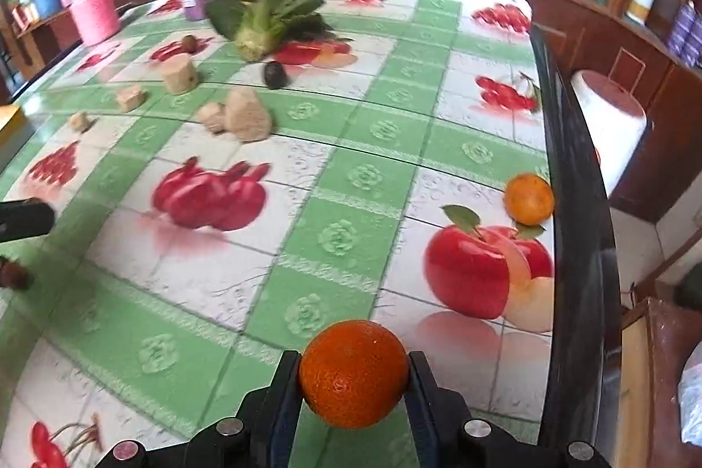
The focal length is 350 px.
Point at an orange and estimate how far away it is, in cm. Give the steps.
Location: (353, 372)
Edges: (318, 414), (388, 331)
Size in the image = √((388 − 318)² + (414 − 331)²) = 109 px
Physical size ≈ 3.3 cm
Depth = focal length × physical size / size in the image = 350 × 3.3 / 109 = 10.6 cm
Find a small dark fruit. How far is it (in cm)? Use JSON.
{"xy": [273, 71], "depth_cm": 25.9}
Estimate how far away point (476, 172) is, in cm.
22.1
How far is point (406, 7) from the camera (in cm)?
37.2
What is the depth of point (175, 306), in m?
0.174
